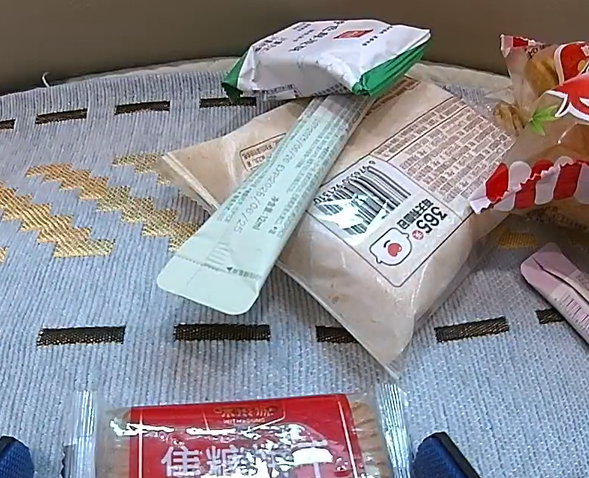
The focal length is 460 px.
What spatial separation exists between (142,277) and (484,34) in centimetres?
24.7

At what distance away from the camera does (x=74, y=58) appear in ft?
0.734

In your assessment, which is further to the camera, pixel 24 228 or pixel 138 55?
pixel 138 55

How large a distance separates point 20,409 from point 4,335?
28mm

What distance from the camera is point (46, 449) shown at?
9.9 centimetres

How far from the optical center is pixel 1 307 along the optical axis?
0.128 metres

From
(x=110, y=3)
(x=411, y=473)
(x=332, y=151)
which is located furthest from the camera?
(x=110, y=3)

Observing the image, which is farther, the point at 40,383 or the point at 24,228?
the point at 24,228

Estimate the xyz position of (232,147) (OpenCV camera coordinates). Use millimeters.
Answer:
(-20, -31, 152)

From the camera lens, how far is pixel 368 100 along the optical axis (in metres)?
0.168

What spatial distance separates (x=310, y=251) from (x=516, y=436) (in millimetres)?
84

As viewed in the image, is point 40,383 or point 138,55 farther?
point 138,55

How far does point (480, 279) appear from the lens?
0.160m

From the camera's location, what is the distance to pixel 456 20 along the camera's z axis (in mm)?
246

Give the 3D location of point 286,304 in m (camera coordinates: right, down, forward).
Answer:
(-0.002, 0.020, 0.139)

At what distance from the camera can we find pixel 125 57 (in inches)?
9.04

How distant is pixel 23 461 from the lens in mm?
85

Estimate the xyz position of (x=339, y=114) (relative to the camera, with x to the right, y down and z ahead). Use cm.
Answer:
(1.7, -4.4, 16.0)

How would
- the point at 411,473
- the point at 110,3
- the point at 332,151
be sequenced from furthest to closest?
the point at 110,3
the point at 332,151
the point at 411,473

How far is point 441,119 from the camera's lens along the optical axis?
0.170m

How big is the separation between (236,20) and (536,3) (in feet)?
0.624

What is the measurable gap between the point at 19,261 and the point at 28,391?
52mm

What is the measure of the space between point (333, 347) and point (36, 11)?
8.92 inches
